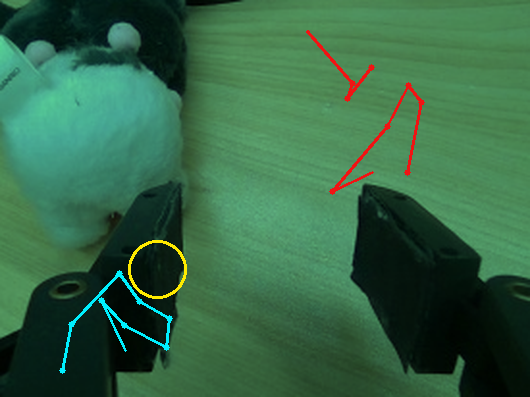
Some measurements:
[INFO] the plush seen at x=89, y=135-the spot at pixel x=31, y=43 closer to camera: The plush seen at x=89, y=135.
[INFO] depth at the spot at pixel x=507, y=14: 7.2 in.
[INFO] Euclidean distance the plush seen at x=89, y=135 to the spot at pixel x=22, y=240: 2.6 in.
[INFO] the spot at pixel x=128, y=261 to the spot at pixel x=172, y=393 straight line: 2.4 in.
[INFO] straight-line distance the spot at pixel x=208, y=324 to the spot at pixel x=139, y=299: 2.2 in.
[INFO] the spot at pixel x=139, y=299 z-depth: 2.8 in.
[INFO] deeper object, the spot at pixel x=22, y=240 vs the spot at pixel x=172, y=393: The spot at pixel x=22, y=240.
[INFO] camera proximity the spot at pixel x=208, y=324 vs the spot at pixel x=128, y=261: The spot at pixel x=128, y=261.
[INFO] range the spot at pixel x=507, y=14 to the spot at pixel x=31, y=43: 7.3 in.
